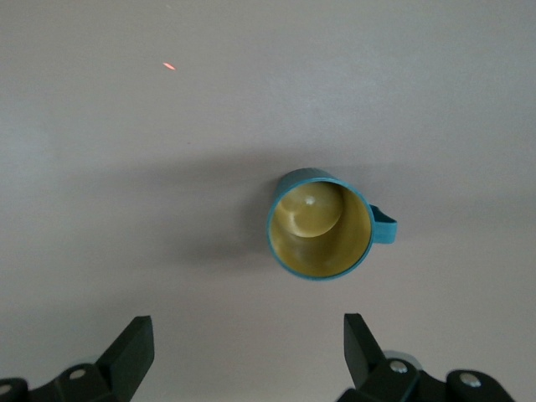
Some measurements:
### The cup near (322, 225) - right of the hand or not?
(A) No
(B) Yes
B

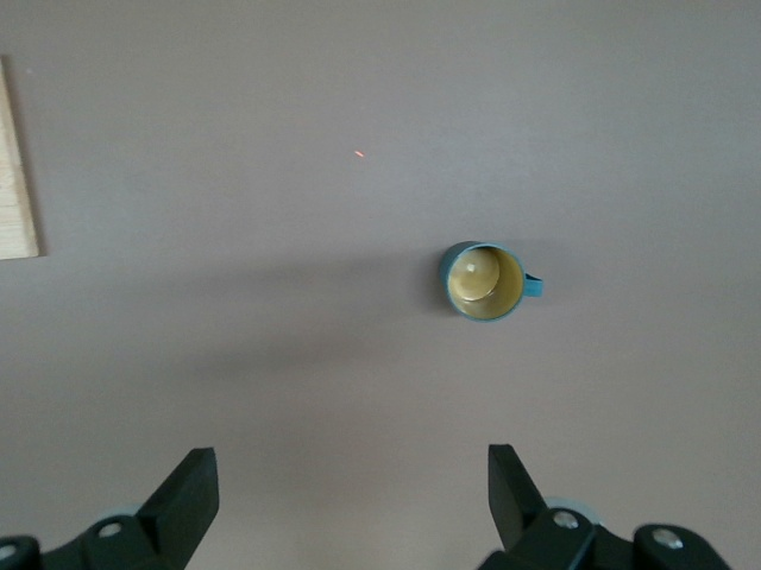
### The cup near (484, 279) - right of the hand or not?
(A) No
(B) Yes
B

